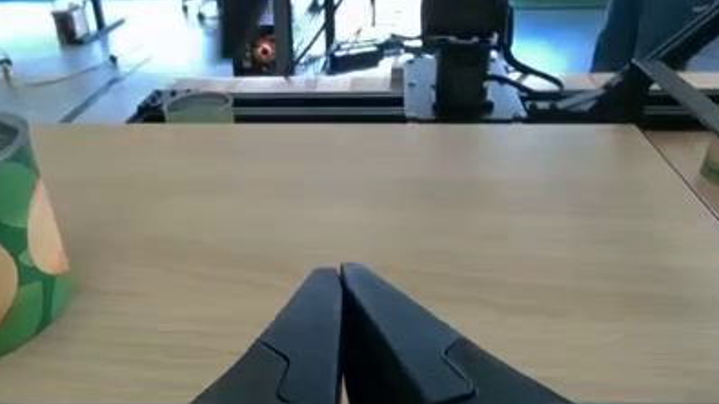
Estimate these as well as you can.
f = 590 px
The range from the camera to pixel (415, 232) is 22 cm.
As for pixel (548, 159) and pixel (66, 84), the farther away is pixel (66, 84).
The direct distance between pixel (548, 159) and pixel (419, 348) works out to 21 cm.
